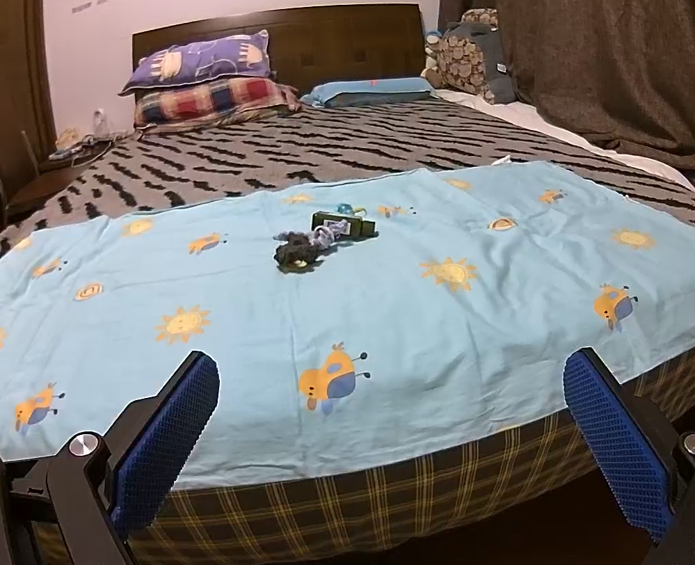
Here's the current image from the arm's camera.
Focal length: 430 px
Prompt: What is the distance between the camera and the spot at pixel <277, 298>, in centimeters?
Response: That's 46.0 centimeters.

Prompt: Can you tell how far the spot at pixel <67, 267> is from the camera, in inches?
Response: Maybe 22.5 inches.

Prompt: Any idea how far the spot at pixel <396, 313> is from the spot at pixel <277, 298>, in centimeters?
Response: approx 13.5 centimeters

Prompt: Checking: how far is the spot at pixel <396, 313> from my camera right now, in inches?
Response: 15.8 inches from the camera.

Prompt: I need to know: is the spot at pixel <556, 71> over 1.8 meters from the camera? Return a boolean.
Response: false

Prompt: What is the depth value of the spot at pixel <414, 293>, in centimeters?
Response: It's 42.5 centimeters away.

